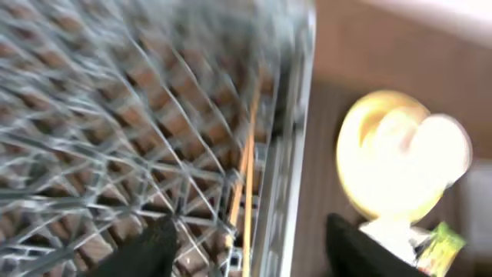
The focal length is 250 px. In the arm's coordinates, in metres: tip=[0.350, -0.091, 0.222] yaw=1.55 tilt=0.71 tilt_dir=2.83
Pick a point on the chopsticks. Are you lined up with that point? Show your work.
Chopsticks: pixel (248, 181)
Where the gripper would land if lowered straight down: (202, 204)
Offset right in the image ≈ 0.055 m
Offset up in the image ≈ 0.028 m
Image right, in the arm's axes = (cos(yaw), sin(yaw)) = (cos(1.55), sin(1.55)) = (0.021, 1.000)
Image up, in the arm's axes = (-sin(yaw), cos(yaw)) = (-1.000, 0.021)
Move = offset right × image right + offset up × image up = 0.055 × (0.021, 1.000) + 0.028 × (-1.000, 0.021) = (-0.027, 0.056) m
Goal = tip + move = (0.350, -0.091) + (-0.027, 0.056) = (0.323, -0.035) m
Distance to move = √((-0.027)² + 0.056²) = 0.062 m
Lined up (within 0.02 m)? 0.062 ≥ 0.02, so no
